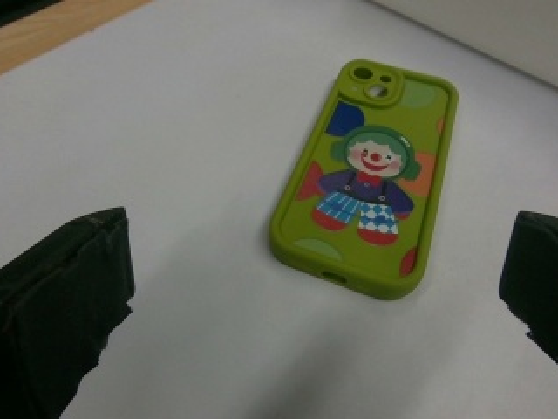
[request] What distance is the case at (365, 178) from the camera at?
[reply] approximately 19.8cm
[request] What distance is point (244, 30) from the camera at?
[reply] approximately 28.9cm
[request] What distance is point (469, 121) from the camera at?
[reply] approximately 23.5cm
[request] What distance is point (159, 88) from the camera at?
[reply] approximately 25.4cm
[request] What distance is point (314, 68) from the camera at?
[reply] approximately 26.3cm
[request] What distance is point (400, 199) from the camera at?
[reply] approximately 19.1cm
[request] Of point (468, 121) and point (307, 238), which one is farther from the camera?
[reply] point (468, 121)
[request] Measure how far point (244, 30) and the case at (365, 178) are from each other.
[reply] approximately 16.7cm
